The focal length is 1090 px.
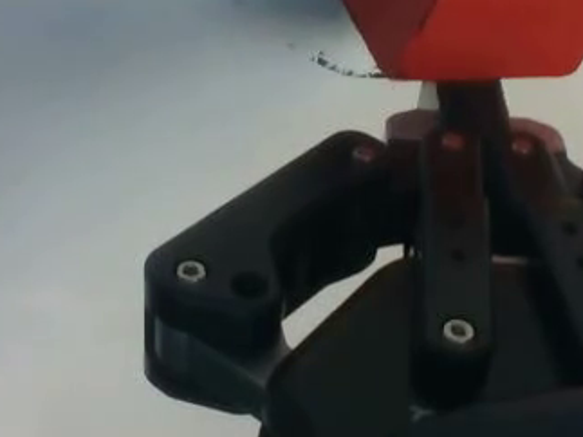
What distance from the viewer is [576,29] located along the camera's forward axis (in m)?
0.228

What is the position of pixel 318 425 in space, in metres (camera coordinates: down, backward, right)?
(0.025, -0.133, 0.003)

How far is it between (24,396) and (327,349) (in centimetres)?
27.0

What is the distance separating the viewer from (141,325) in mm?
383

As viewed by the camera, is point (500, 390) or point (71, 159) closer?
point (500, 390)

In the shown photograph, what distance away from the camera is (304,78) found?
11.95 inches

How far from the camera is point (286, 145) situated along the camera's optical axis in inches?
12.84

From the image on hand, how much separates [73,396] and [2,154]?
0.478 feet

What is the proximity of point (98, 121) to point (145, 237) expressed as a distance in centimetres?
6.0

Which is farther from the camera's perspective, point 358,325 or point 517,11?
point 517,11

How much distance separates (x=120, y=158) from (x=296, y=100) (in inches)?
2.04

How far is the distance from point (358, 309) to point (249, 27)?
0.464 feet

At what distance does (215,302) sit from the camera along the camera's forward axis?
15.4cm

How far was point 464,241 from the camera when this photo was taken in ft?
0.521

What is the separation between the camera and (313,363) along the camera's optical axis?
0.144 meters

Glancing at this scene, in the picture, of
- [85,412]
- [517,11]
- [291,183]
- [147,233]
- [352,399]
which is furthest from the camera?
[85,412]

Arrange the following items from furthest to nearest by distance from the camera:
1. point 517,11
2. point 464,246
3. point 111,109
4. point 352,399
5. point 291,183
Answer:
1. point 111,109
2. point 517,11
3. point 291,183
4. point 464,246
5. point 352,399

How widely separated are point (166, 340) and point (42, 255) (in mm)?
175

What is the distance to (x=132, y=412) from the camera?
0.435m

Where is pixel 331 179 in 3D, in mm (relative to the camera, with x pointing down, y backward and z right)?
(-6, -181, 7)

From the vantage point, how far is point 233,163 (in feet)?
1.062

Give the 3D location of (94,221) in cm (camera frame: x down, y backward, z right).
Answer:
(0.1, -32.4, -5.8)

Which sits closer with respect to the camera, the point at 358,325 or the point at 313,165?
the point at 358,325
